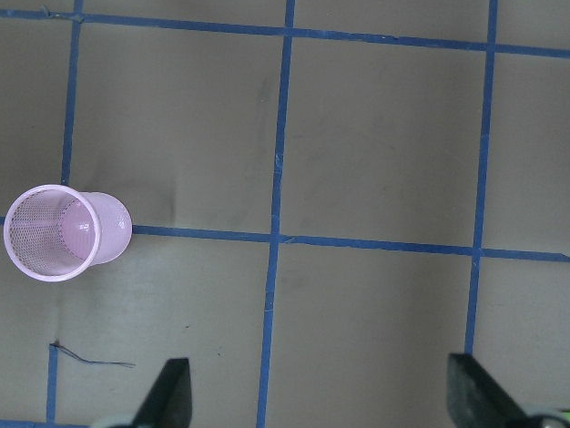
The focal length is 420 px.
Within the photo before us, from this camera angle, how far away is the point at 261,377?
0.50 meters

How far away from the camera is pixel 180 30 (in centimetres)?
48.9

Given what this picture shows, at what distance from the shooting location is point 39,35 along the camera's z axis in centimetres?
48.7

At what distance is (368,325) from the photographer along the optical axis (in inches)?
19.56

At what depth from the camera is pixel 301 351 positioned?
1.629 feet

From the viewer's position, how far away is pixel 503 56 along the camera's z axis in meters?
0.49

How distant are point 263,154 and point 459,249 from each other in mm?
255

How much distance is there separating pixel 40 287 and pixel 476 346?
51.5cm

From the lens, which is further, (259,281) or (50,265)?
(259,281)

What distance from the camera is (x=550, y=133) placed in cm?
49.5

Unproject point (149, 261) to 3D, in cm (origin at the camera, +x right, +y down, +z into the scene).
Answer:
(-15.7, 5.6, 49.2)

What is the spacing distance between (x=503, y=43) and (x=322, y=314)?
38.2 cm

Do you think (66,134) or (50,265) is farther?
(66,134)

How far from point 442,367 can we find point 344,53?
385mm

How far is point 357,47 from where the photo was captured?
0.49m

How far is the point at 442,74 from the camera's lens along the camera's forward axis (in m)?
0.49

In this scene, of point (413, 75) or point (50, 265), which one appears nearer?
point (50, 265)

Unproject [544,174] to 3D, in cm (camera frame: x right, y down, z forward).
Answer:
(30.6, -4.7, 49.6)

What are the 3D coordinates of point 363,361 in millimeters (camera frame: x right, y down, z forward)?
(92, 174, 497)

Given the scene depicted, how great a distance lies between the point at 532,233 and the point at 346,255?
22.0 centimetres

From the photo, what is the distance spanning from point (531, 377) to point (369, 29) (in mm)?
452
